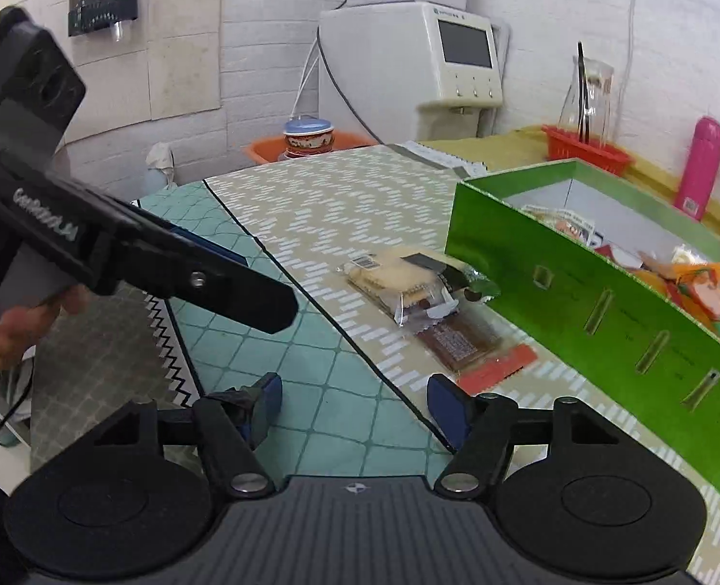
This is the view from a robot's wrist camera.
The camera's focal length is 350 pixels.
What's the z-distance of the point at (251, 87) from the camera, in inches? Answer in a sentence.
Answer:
The z-distance from the camera to the point at (251, 87) is 34.2 in.
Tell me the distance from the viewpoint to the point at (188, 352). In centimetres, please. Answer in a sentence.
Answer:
The depth of the point at (188, 352) is 18.3 cm.
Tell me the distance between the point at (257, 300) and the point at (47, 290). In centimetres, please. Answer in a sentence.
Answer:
Measured point to point, the point at (257, 300) and the point at (47, 290) are 9.9 cm apart.
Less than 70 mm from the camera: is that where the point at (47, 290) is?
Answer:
No.
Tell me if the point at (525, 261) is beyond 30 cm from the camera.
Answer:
No.
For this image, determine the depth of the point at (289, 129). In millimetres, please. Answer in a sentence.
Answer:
From the lens, the point at (289, 129) is about 720 mm away.
